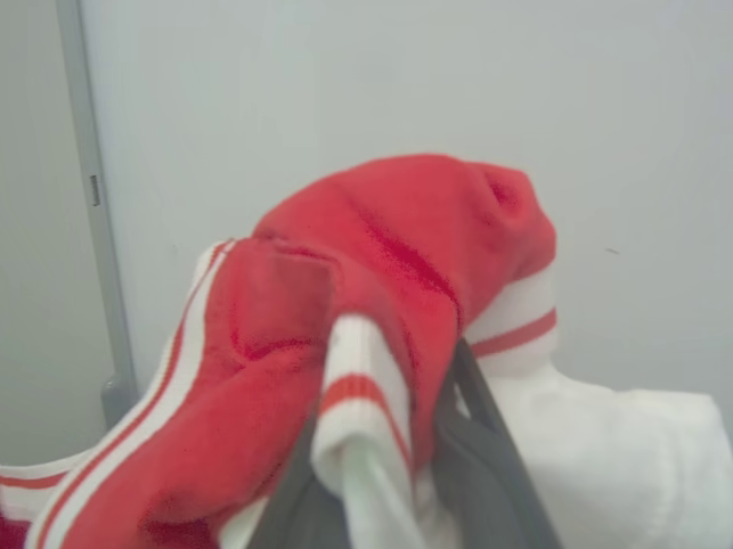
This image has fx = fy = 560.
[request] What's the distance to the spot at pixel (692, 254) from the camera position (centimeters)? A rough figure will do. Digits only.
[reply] 48
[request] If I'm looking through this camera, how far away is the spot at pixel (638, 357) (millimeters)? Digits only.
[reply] 521
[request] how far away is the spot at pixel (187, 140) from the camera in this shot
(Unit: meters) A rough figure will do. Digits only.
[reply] 0.69
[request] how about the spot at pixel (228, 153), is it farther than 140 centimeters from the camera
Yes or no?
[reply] no
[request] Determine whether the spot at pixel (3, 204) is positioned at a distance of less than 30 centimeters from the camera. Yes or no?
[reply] no
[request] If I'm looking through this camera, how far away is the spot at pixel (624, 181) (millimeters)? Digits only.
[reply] 488
